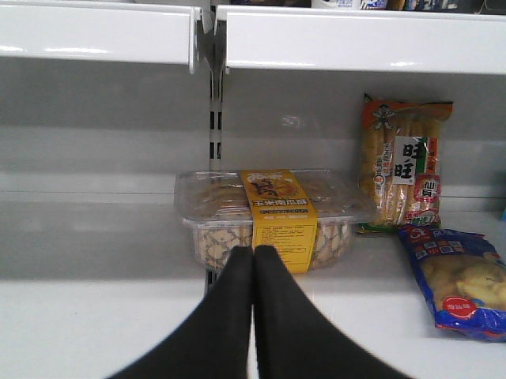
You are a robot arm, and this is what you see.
Horizontal alignment with the blue snack bag at (459, 270) requires moving which way, left or right?
Answer: Right.
Tell me the along-axis distance from the gripper's tips to the blue snack bag at (459, 270). Report lengths in inches.
Answer: About 10.6 in.
